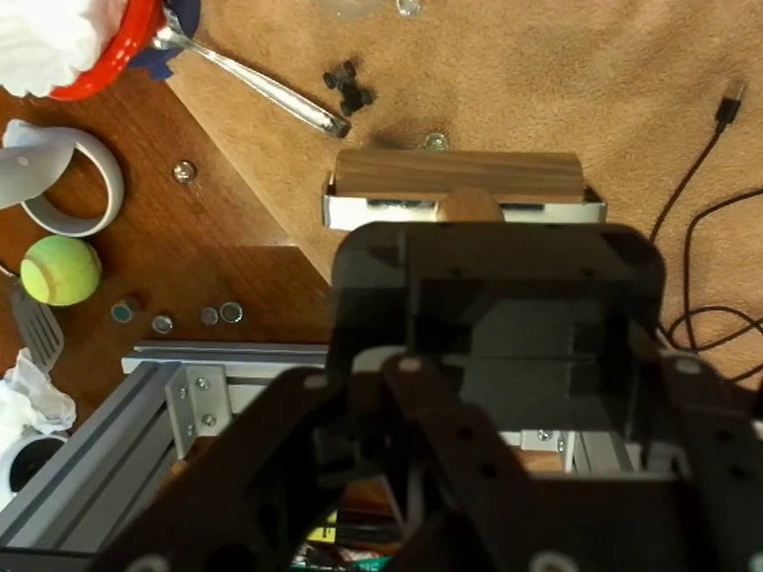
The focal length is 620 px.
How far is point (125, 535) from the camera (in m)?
0.08
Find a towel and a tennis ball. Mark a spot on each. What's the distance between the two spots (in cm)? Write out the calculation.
Towel: at (661, 100), depth ≈ 48.2 cm
Tennis ball: at (61, 269), depth ≈ 52.8 cm
Gap in the image plane ≈ 50.8 cm
Depth gap = 52.8 − 48.2 = 4.6 cm
Total distance = √(gap in the image plane² + depth gap²) = √(50.8² + 4.6²) = 51.0 cm
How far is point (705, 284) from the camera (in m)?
0.53
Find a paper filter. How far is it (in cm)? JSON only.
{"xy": [19, 27], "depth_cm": 43.9}
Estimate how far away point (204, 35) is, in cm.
49.2
